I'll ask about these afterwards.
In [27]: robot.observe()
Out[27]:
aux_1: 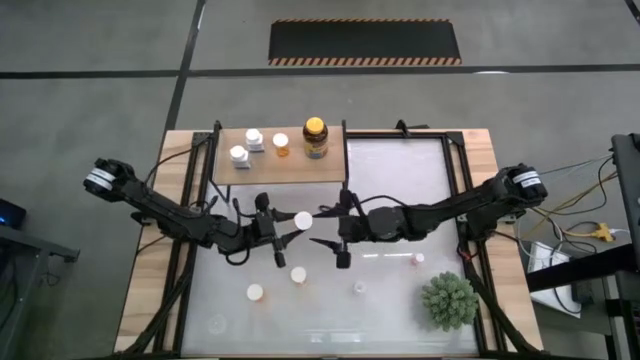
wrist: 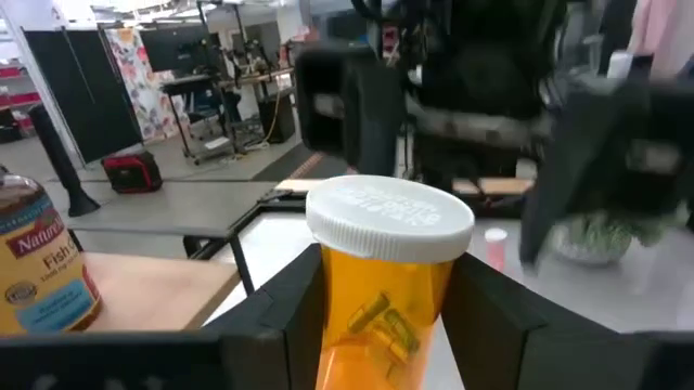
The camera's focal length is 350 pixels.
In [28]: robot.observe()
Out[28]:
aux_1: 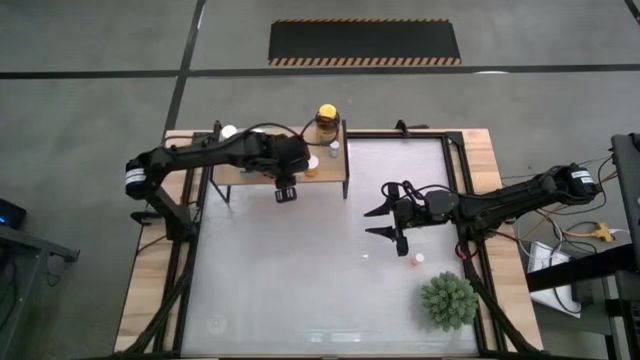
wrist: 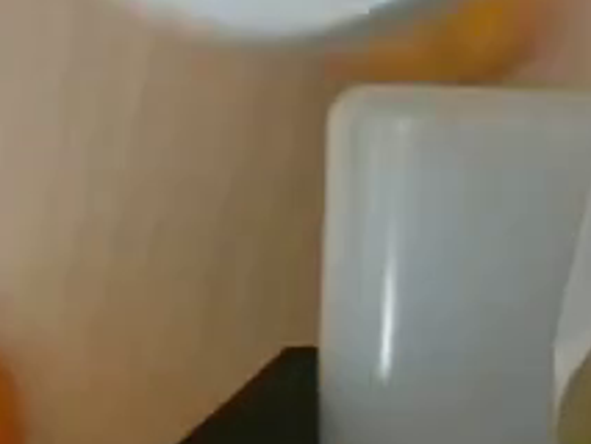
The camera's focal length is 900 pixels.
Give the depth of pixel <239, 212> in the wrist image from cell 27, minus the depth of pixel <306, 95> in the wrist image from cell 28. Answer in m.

2.657 m

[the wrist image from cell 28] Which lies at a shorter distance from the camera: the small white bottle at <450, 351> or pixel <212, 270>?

the small white bottle at <450, 351>

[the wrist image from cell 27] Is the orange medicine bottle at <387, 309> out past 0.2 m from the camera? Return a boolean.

false

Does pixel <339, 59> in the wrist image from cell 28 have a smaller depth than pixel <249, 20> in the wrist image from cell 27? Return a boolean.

true

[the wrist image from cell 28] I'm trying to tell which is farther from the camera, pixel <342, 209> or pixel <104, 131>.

pixel <104, 131>

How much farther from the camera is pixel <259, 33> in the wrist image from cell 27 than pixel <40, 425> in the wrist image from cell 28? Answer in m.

4.540 m

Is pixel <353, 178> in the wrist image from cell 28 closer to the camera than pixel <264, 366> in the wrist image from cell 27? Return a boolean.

false

